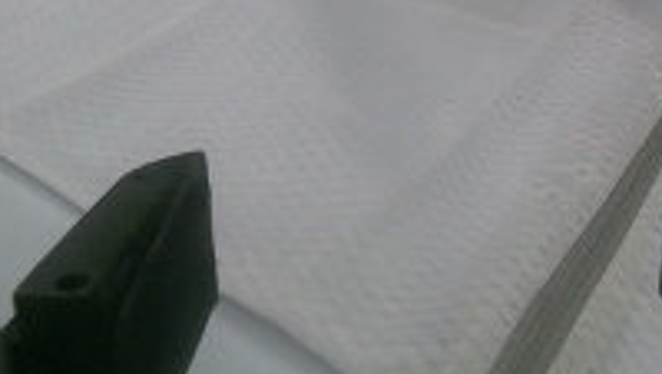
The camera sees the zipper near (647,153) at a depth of 25.4 cm.
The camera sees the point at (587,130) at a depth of 26.8 cm.
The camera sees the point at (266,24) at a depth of 34.3 cm.
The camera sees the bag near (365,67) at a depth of 31.2 cm.
